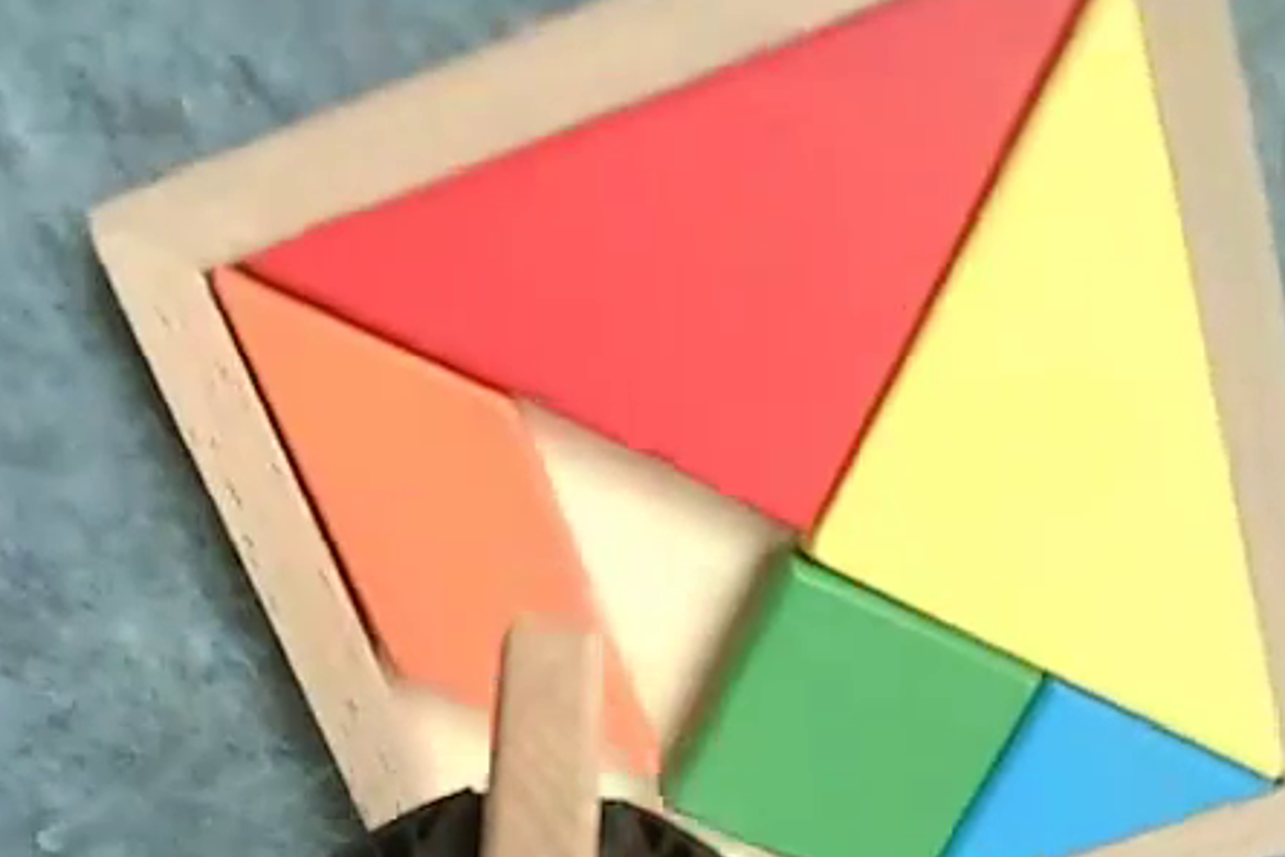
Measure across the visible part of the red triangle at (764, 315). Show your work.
Physical span ≈ 4.5 cm
Edge pixels: (676, 90), (831, 484)
Apparent span = √((831 − 676)² + (484 − 90)²) = 423 px
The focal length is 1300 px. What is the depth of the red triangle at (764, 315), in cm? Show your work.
Depth = focal length × physical span / apparent span = 1300 × 4.5 / 423 = 13.8 cm
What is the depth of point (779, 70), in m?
0.135
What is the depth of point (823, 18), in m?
0.134
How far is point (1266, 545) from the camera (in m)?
0.154
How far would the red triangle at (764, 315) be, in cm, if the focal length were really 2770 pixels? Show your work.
Depth = focal length × physical span / apparent span = 2770 × 4.5 / 423 = 29.5 cm
